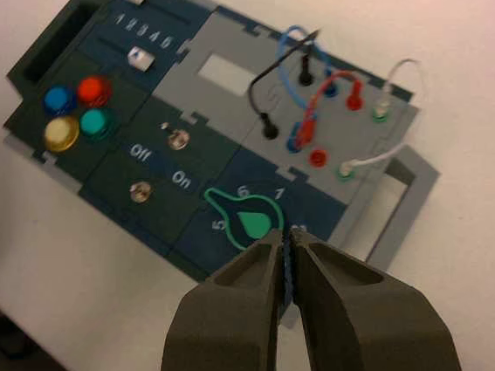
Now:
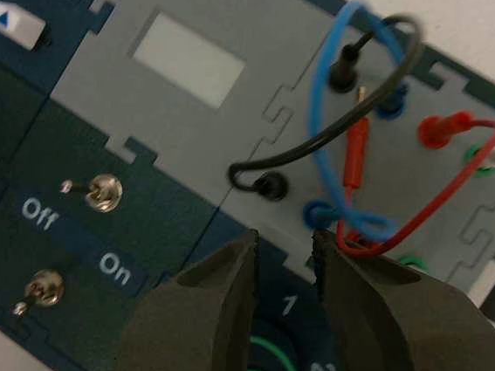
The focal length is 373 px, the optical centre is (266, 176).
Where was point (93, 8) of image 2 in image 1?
[178, 51]
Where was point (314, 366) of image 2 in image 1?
[294, 226]
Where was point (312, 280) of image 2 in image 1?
[292, 179]
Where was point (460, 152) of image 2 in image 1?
[368, 111]
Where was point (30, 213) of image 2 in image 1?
[135, 152]
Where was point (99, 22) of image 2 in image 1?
[181, 58]
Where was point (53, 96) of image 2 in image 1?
[153, 93]
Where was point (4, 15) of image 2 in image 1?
[137, 52]
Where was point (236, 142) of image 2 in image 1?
[251, 112]
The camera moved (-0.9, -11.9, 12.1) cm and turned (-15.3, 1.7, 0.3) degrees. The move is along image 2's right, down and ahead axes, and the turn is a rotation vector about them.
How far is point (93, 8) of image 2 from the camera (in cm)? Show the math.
Same point in image 1: (178, 51)
Lens distortion: small
Without the rotation = (178, 51) rotated by (15.3, -1.7, -0.3) degrees = (152, -75)
Disparity in y = -75 − 8 = -83 px
Pixels from centre = -75 − 176 = -251 px
Depth = (focal length × move down − pixels from centre × move ahead) / disparity = (373 × (-11.9) − (-251) × 12.1) / (-83) = (-4438.7 − (-3037.1)) / (-83) = -1401.6 / (-83) = 16.9 cm
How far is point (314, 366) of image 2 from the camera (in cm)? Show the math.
Same point in image 1: (294, 226)
Lens distortion: small
Without the rotation = (294, 226) rotated by (15.3, -1.7, -0.3) degrees = (283, 126)
Disparity in y = 126 − 366 = -240 px
Pixels from centre = 126 − 176 = -50 px
Depth = (focal length × move down − pixels from centre × move ahead) / disparity = (373 × (-11.9) − (-50) × 12.1) / (-240) = (-4438.7 − (-605)) / (-240) = -3833.7 / (-240) = 16.0 cm
